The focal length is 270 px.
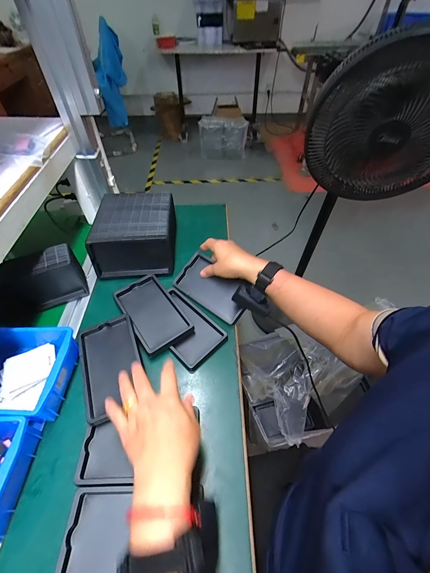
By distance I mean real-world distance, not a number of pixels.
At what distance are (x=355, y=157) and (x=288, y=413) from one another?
0.669m

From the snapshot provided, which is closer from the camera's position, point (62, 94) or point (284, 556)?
point (284, 556)

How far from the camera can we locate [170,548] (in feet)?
0.708

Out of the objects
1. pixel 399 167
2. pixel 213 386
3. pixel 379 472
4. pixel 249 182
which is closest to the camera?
pixel 379 472

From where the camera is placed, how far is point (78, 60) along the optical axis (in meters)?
0.460

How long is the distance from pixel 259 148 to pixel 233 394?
8.692 ft

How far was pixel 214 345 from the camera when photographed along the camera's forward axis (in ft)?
1.558

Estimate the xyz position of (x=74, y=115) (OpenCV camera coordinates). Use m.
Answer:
(-0.274, -0.334, 0.520)

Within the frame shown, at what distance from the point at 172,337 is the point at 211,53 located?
92.82 inches

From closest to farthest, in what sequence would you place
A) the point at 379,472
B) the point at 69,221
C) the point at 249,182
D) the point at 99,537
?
the point at 379,472 < the point at 99,537 < the point at 69,221 < the point at 249,182

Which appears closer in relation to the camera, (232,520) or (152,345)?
(232,520)

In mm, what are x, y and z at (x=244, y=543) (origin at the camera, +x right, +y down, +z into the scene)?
(36, 309, 319)

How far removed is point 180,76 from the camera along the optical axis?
230.6 centimetres

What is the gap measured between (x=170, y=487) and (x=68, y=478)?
0.197 meters

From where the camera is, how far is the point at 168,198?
621 millimetres

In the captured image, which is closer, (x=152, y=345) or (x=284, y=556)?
(x=284, y=556)

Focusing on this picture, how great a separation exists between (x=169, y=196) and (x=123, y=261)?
192mm

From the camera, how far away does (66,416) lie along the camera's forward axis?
0.408m

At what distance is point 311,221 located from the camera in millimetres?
863

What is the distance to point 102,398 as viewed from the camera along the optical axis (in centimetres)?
40.4

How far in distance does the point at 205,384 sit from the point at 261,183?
2.024 meters

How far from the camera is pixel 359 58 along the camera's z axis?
1.571 feet

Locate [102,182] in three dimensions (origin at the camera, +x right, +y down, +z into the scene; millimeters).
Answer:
(-269, -248, 636)
